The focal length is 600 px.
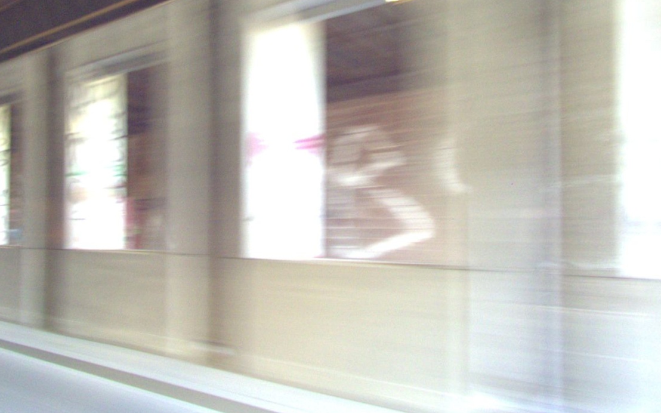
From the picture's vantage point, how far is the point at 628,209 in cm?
396

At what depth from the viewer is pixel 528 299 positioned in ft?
14.2

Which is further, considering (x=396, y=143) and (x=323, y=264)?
(x=396, y=143)

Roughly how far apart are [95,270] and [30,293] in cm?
158

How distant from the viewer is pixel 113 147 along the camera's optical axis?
25.0ft

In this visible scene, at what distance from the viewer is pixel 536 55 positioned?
440 centimetres

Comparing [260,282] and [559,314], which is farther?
[260,282]

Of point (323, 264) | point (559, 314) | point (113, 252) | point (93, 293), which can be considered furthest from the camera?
point (113, 252)

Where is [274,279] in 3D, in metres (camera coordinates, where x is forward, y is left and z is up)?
(5.39, 0.51, -0.65)

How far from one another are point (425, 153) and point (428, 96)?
1.03 metres

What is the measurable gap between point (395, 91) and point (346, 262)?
647cm

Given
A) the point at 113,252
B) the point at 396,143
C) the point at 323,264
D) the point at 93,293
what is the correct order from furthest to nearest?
the point at 396,143
the point at 113,252
the point at 93,293
the point at 323,264

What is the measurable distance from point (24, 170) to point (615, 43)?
7148 mm

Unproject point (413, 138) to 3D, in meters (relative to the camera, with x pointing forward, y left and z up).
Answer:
(11.69, -1.54, 1.25)

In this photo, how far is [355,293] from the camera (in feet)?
16.2

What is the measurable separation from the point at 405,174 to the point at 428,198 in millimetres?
636

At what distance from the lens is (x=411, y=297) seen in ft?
15.3

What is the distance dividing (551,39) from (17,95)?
7.45m

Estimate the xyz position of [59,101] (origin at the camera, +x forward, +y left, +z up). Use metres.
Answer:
(7.59, 3.64, 1.39)

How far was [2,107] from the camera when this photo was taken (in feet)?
29.0

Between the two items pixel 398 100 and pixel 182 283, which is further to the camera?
pixel 398 100

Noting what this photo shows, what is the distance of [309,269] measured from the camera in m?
5.20

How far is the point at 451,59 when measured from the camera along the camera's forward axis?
15.0 ft
